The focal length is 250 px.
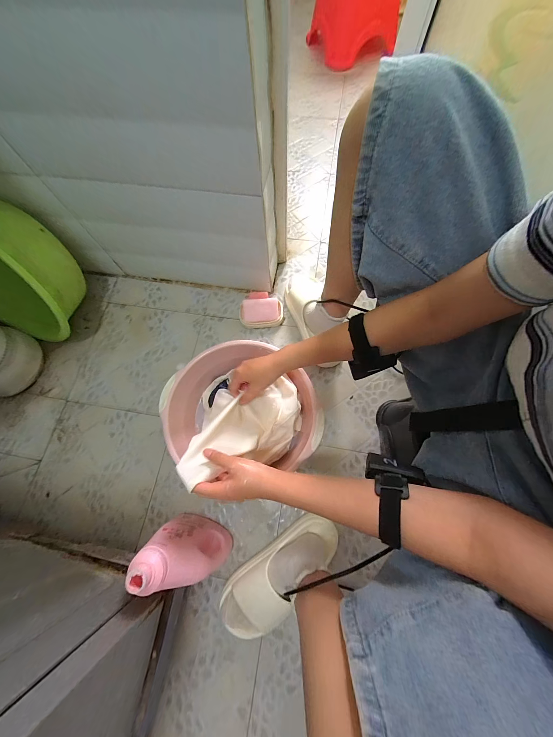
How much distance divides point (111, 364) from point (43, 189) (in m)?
0.406

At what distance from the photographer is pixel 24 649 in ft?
0.925

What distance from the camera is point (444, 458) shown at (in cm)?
33.5

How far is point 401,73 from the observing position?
0.711 feet

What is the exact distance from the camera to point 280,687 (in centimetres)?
48.4

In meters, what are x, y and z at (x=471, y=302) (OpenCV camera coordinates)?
(0.197, -0.066, 0.256)

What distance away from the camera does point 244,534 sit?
0.561 m

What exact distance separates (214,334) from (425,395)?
0.538 meters

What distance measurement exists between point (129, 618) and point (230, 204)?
706 mm

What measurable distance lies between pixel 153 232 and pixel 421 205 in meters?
0.589

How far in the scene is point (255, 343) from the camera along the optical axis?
0.558 metres

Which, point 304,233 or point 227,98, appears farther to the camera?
point 304,233

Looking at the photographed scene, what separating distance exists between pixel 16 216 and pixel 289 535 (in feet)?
2.928

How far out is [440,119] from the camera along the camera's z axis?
0.219 m

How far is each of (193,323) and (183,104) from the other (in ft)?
1.526

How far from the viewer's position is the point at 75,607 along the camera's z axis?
0.361 meters

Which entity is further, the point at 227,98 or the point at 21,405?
the point at 21,405

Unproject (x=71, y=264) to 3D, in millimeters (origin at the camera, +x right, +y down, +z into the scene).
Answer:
(-511, -259, 633)

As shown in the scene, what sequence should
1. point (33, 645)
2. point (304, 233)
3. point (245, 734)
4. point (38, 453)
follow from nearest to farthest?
1. point (33, 645)
2. point (245, 734)
3. point (38, 453)
4. point (304, 233)

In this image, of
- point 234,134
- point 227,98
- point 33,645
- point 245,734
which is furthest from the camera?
point 245,734

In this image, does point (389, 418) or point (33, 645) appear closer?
point (33, 645)

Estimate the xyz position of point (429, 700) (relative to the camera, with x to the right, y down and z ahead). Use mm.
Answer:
(104, 226, 173)

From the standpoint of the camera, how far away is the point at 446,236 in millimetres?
271
